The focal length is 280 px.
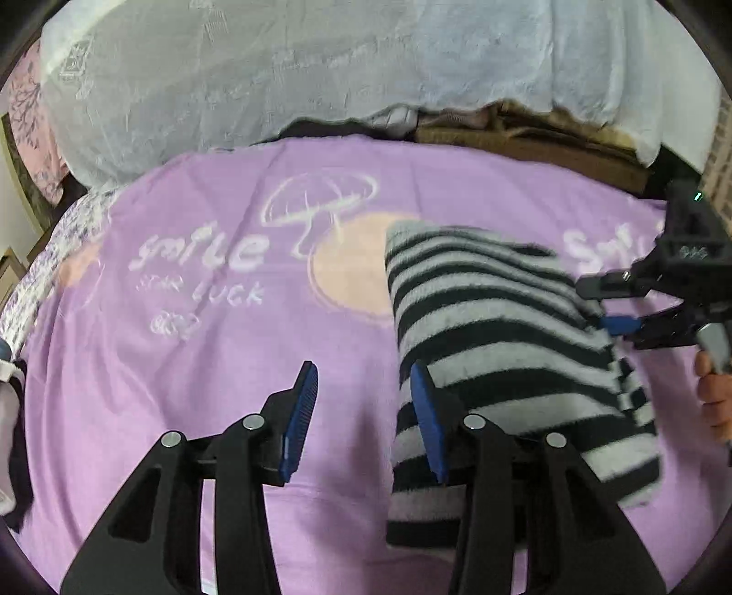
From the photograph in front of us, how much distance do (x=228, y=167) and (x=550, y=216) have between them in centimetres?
53.4

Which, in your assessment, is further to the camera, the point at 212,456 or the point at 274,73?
the point at 274,73

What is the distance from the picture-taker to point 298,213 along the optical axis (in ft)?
1.176

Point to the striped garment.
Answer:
[498, 330]

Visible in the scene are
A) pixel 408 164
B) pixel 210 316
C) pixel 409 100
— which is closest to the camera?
pixel 210 316

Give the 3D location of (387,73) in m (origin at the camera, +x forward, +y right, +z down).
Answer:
(0.431, 0.048, -0.455)

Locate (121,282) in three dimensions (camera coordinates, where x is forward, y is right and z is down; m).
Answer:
(0.285, -0.337, -0.025)

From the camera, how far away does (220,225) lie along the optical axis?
34.3cm

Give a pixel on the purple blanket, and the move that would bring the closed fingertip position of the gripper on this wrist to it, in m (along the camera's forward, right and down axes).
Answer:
(182,366), offset (0.073, -0.157, 0.022)

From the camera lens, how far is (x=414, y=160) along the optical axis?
388 mm

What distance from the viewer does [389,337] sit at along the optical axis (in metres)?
0.232

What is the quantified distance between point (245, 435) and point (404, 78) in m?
0.616

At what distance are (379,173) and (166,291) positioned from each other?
0.325 metres

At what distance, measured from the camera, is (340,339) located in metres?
0.234

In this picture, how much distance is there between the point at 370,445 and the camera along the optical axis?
169 millimetres

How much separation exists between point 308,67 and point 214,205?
1.190 feet

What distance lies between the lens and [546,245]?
28.3cm

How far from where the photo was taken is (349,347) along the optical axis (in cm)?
22.8

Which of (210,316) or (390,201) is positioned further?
(390,201)
